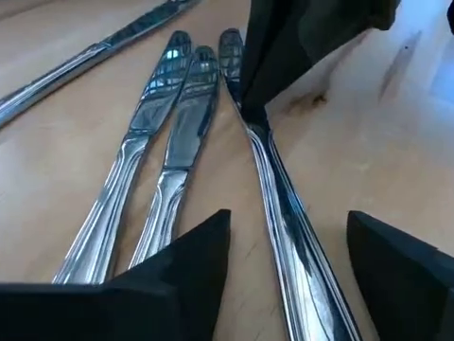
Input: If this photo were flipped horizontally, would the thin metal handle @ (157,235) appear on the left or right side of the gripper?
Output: right
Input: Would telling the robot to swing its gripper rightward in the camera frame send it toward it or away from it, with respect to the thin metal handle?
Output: away from it
